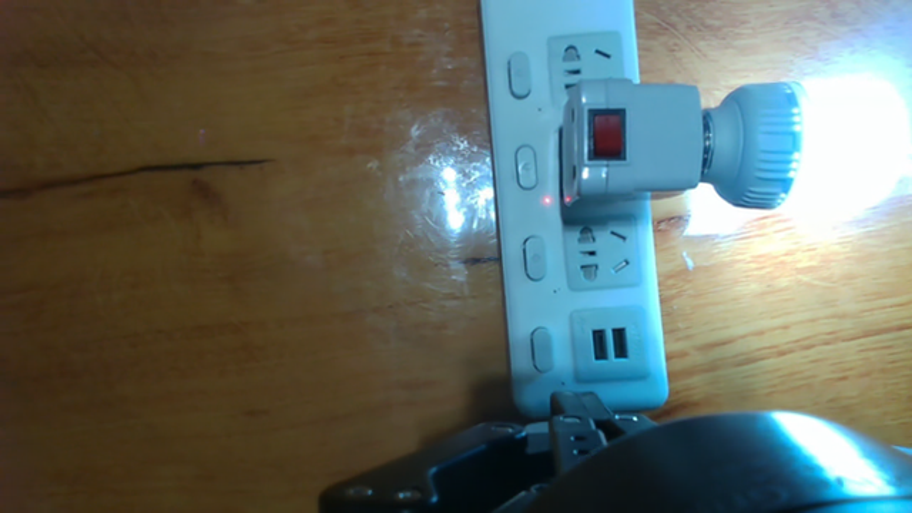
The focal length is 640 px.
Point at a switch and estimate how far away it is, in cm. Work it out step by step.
Location: (606, 121)
Edges: (608, 113), (608, 158)
Size in pixels = 158 - 113 = 45 px
True size ≈ 1.6 cm
Depth = focal length * true size / size in pixels = 640 * 1.6 / 45 = 22.8 cm
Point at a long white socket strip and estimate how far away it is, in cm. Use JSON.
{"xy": [584, 321], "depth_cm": 29.4}
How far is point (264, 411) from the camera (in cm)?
32.7
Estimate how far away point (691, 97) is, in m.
0.235
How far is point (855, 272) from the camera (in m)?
0.321
